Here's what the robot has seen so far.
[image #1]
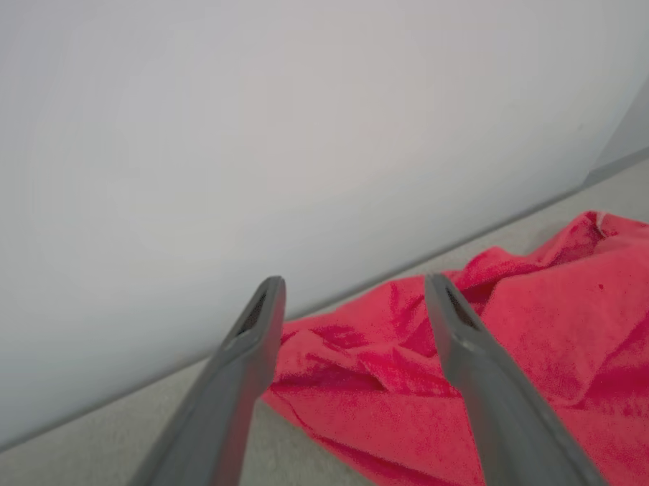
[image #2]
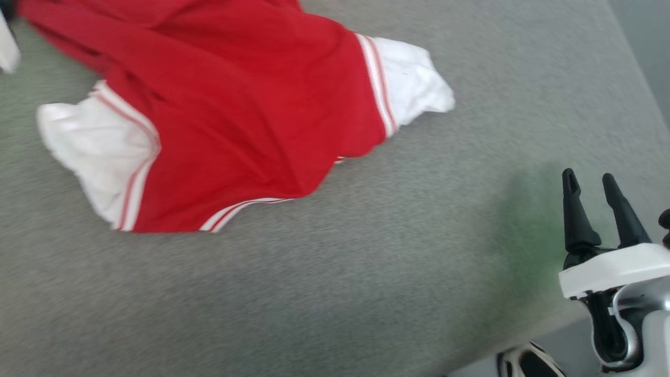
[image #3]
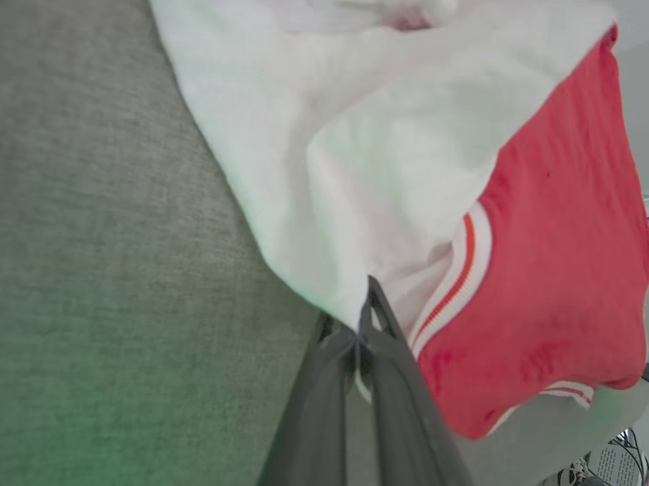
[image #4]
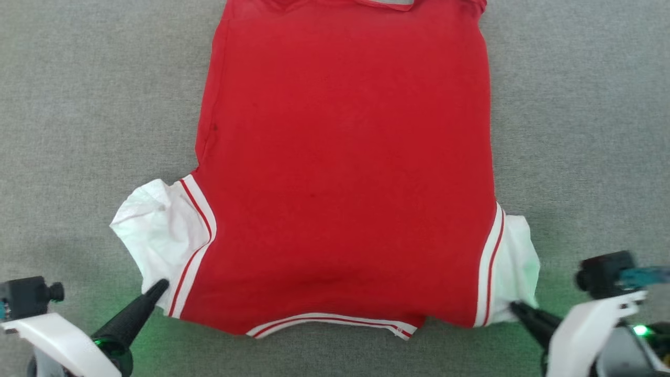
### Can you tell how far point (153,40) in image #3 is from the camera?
4.1 in

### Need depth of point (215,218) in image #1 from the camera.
10.1 in

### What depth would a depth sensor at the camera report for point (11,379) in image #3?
3.5 in

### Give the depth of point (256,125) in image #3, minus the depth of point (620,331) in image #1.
-3.6 in

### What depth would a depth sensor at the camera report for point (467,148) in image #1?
11.7 in

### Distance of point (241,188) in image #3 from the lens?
4.3 in

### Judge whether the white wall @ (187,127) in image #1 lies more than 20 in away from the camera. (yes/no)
No

